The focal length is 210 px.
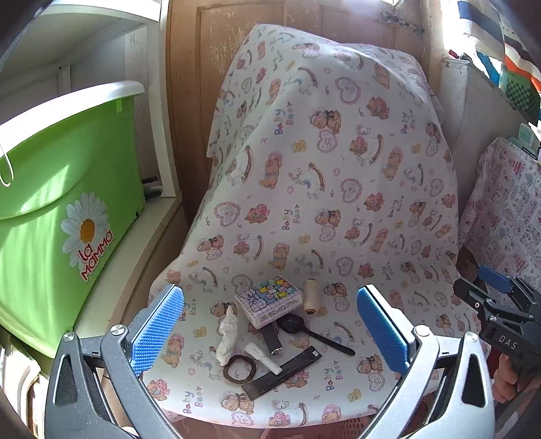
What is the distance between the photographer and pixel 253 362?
209 mm

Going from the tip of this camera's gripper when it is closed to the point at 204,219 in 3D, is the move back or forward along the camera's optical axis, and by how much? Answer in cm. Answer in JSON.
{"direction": "forward", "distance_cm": 11.8}

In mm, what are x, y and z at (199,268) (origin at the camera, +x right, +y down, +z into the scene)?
(-107, 67, 304)

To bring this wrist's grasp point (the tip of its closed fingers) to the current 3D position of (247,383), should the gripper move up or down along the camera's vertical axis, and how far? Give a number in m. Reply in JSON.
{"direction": "down", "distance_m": 0.148}

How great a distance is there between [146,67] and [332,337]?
22.22 inches

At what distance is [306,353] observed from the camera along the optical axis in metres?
0.220

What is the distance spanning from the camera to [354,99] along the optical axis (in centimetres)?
20.2

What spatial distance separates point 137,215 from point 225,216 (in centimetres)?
26.5

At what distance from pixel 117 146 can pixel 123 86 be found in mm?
105

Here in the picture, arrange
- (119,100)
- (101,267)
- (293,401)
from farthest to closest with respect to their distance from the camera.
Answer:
1. (101,267)
2. (119,100)
3. (293,401)

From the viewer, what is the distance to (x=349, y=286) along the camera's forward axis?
306 millimetres

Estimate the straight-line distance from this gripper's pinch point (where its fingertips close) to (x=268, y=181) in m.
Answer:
0.151

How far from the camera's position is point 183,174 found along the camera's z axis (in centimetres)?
59.7

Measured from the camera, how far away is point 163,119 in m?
0.339

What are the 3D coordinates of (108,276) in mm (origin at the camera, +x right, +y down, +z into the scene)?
(-270, 85, 264)

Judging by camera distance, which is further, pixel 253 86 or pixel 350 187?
pixel 253 86

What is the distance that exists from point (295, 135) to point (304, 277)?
211 mm

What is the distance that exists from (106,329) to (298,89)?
1.306 ft

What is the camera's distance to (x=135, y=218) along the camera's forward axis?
369 mm

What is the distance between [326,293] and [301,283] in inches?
1.65

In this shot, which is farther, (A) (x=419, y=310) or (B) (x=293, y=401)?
(A) (x=419, y=310)

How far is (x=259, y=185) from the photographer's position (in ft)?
0.813

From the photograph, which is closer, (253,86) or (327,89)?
(327,89)

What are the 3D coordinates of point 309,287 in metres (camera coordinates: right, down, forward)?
(0.057, 0.088, 0.284)

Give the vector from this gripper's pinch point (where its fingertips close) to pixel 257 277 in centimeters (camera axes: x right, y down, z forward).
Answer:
(-1.8, 4.5, 18.3)

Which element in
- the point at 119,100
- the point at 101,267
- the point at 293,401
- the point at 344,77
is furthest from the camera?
the point at 101,267

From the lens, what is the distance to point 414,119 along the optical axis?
0.203m
